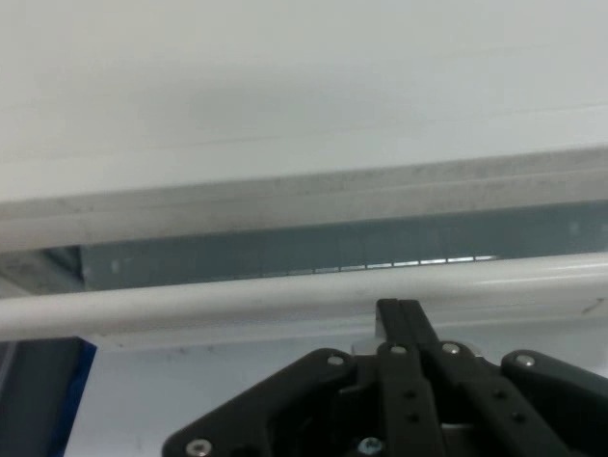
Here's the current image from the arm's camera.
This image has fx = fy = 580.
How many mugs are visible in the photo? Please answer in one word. Zero
Need depth of pixel (527, 375) from the camera. [m] Roughly 0.129 m
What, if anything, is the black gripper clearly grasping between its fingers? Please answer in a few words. Nothing is clearly grasped
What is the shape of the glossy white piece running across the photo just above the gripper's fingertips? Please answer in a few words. Long, straight and rounded
Is pixel (207, 305) more distant from the camera than 0.1 m? (Y/N) Y
From where this photo was taken, how far away is the pale handle bar near (189, 307), in m? Roughly 0.250 m
